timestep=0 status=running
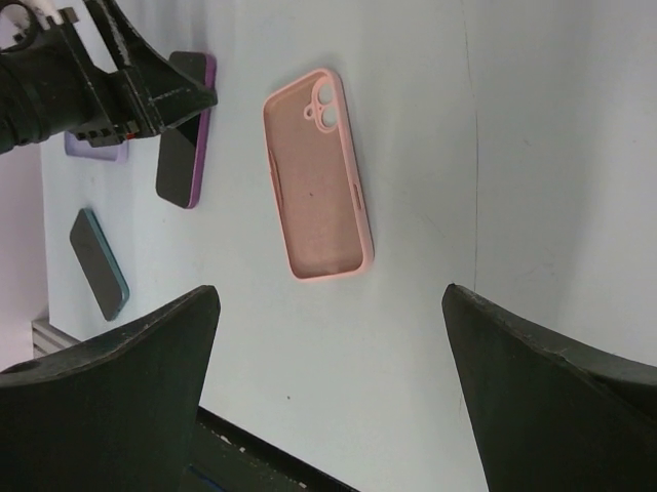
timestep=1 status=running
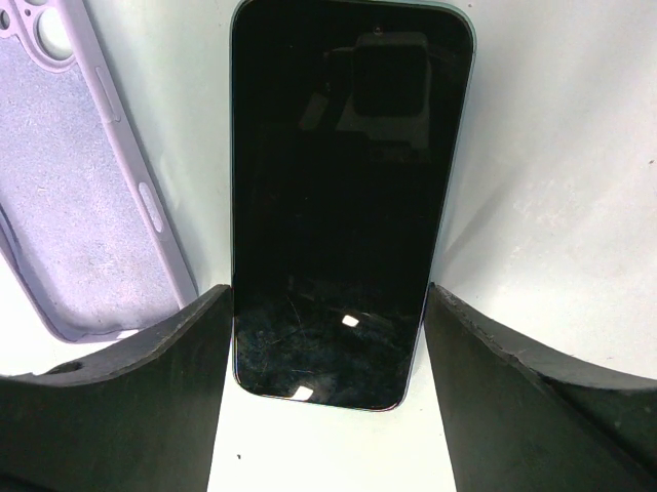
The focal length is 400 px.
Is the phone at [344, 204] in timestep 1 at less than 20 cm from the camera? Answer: Yes
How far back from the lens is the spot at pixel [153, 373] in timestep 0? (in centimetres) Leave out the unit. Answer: 9.7
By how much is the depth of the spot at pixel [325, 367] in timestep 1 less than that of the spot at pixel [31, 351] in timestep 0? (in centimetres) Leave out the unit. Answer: 54.2
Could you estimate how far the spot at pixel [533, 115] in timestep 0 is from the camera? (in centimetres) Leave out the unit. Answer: 22.0
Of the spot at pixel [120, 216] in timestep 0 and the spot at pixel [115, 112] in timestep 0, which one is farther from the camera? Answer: spot at pixel [120, 216] in timestep 0
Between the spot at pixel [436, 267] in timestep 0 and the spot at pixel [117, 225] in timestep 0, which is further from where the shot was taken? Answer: spot at pixel [117, 225] in timestep 0
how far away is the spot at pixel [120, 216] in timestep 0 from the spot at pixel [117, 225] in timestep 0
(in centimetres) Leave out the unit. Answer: 1.4
